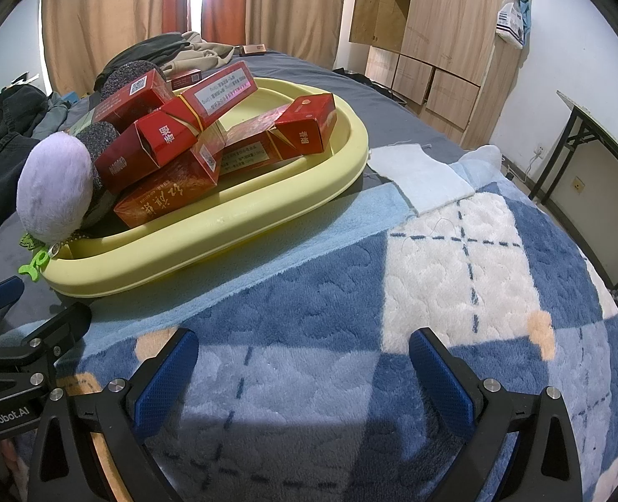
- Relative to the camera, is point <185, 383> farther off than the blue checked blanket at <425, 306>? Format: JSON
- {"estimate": false}
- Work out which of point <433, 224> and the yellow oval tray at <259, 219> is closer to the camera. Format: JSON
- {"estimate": "yellow oval tray at <259, 219>"}
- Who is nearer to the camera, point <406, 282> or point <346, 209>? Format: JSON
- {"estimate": "point <406, 282>"}
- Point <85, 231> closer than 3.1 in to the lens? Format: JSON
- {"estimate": false}
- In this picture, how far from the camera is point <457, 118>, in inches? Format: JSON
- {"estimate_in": 51.1}
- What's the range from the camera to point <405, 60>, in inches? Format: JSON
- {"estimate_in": 55.7}
